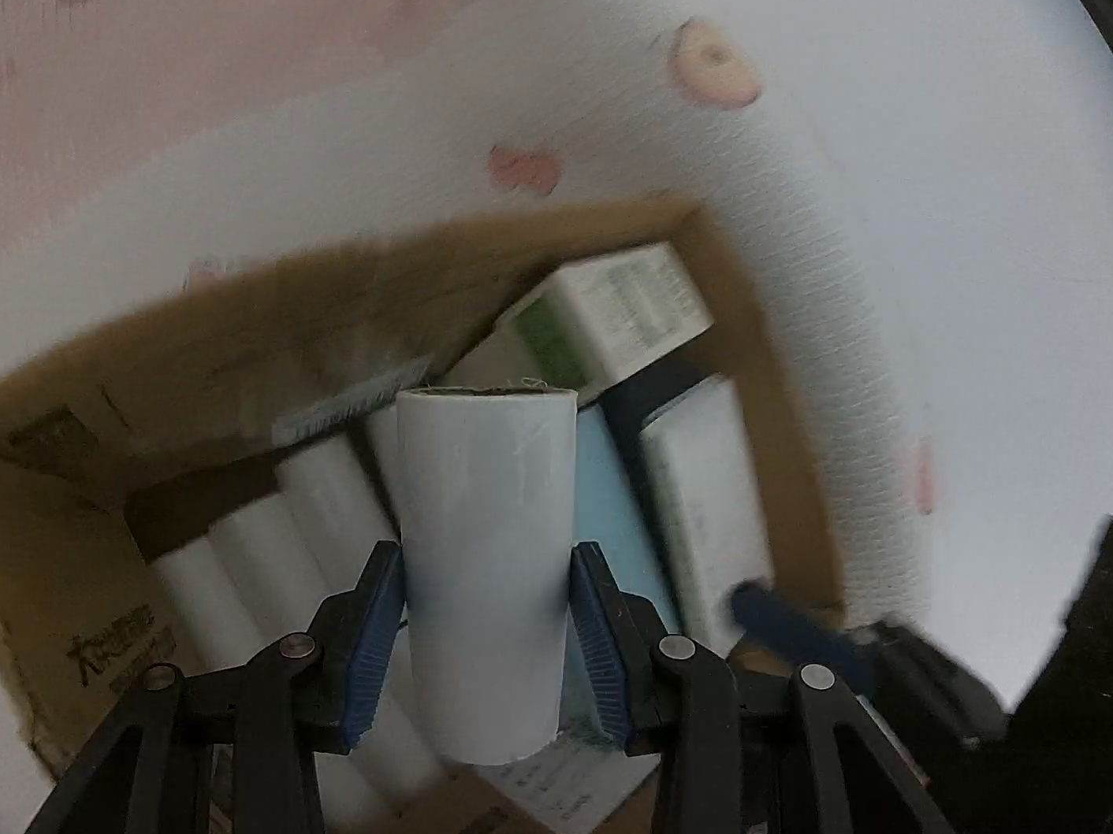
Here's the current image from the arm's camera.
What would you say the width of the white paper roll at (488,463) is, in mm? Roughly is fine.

38 millimetres

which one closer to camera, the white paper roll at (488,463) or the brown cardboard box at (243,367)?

the white paper roll

